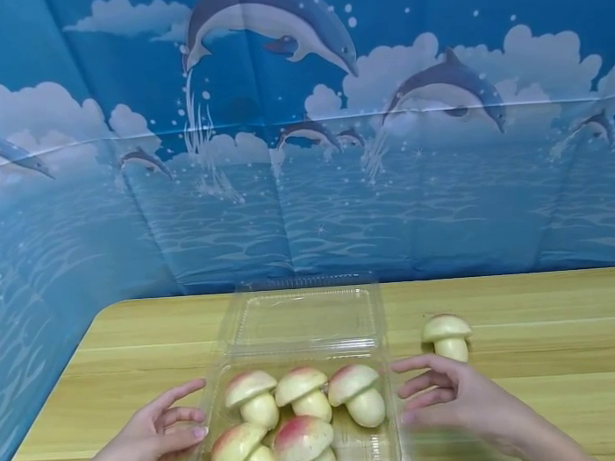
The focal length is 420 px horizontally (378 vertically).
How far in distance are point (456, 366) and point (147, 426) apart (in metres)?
0.318

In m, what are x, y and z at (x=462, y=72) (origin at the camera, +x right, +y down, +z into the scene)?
(0.182, -0.206, 0.486)

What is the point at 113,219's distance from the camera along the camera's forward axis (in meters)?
0.624

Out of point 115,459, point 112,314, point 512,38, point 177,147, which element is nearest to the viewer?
point 115,459

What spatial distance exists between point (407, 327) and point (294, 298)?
18.2cm

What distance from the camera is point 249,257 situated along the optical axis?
2.301 feet

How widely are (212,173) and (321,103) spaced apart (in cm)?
18.8

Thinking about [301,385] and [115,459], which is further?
[301,385]

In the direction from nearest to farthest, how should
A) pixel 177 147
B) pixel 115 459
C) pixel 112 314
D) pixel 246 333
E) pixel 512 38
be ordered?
pixel 115 459 < pixel 512 38 < pixel 177 147 < pixel 246 333 < pixel 112 314

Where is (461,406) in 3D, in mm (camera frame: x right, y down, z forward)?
(132, 167, 347)

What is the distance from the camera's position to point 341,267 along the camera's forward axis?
0.696 meters

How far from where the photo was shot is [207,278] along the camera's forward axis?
717 millimetres

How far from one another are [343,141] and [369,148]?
1.47 inches

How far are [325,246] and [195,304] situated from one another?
0.249 metres

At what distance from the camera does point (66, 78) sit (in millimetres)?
499

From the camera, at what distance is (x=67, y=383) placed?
1.936 ft

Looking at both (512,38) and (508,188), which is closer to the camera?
(512,38)

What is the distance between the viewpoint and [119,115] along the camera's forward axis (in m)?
0.528

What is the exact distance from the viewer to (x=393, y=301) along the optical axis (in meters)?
0.626

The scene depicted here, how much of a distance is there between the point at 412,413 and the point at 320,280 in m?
0.363

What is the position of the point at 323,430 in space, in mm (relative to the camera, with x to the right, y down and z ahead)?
(16, 227, 419)

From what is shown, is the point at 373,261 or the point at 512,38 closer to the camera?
the point at 512,38

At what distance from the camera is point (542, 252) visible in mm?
643
